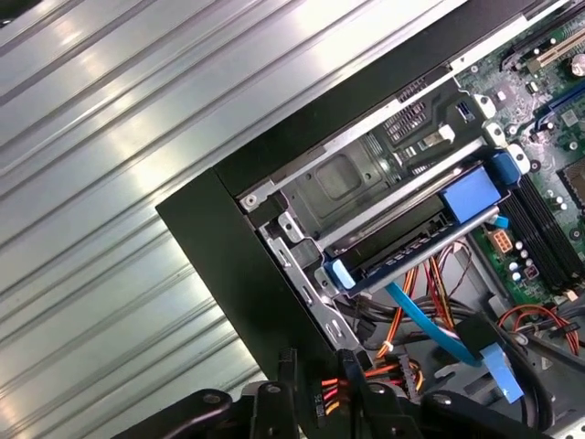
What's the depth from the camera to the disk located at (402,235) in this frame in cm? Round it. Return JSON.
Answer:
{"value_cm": 20}
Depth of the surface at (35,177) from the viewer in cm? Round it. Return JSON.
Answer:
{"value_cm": 36}
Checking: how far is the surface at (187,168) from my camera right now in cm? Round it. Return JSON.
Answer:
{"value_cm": 36}
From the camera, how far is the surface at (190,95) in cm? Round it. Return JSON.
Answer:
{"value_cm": 35}
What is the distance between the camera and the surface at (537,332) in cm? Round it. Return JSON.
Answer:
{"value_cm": 32}
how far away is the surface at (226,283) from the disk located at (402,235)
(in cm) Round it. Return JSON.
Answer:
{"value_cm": 10}
